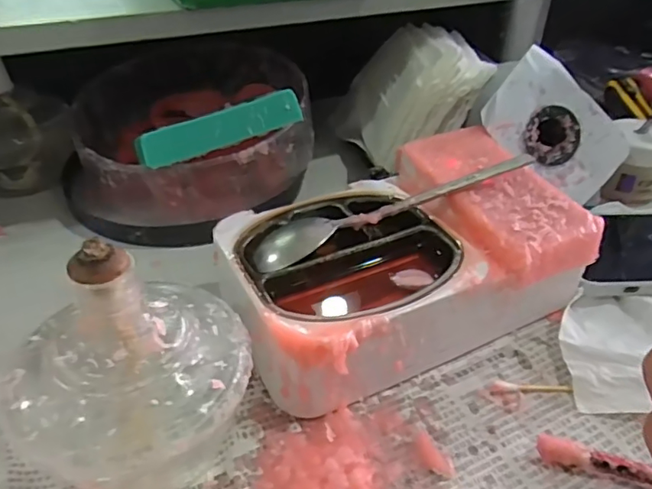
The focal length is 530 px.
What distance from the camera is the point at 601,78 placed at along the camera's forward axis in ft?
2.07

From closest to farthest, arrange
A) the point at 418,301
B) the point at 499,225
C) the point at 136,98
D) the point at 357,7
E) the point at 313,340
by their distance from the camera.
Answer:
the point at 313,340 < the point at 418,301 < the point at 499,225 < the point at 357,7 < the point at 136,98

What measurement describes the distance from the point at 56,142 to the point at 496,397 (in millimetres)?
364

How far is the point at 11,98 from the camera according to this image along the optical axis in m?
0.40

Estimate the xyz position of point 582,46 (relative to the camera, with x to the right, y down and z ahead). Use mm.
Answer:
(320, -247, 662)

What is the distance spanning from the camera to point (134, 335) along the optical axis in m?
0.19

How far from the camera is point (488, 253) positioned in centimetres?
27.4

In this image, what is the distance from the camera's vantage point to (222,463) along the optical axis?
9.22 inches

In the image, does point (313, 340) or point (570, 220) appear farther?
point (570, 220)

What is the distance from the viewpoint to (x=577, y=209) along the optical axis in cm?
29.2

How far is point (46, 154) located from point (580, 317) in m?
0.39

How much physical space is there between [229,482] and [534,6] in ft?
1.67

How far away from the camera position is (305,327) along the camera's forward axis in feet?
0.75

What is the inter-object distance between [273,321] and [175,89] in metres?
0.34

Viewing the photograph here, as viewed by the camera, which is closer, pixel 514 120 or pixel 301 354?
pixel 301 354

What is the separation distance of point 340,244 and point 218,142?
110 millimetres

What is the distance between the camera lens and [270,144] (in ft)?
1.20

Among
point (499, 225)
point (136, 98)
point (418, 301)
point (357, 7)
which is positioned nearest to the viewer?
point (418, 301)

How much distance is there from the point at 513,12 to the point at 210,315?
1.524ft

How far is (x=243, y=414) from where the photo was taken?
25.1 centimetres

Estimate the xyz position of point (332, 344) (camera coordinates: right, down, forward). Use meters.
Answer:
(0.003, 0.042, 0.221)

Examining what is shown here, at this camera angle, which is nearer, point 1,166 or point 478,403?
point 478,403

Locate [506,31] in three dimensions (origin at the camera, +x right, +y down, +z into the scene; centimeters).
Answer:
(18.3, -21.6, 54.0)
